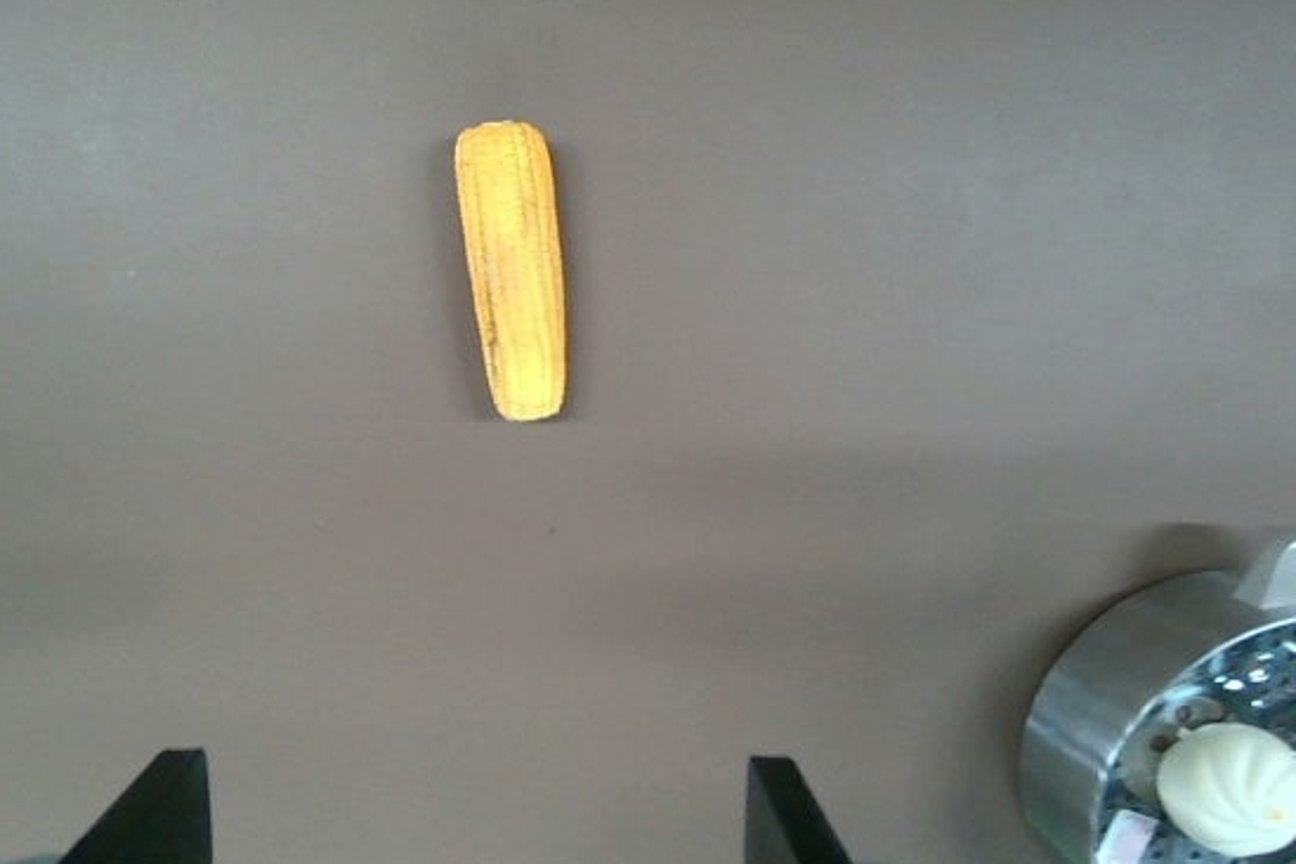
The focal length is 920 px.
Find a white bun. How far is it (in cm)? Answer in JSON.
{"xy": [1179, 784], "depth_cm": 56.3}
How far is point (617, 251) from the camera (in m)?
0.510
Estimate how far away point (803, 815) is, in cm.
12.4
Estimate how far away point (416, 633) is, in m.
0.550
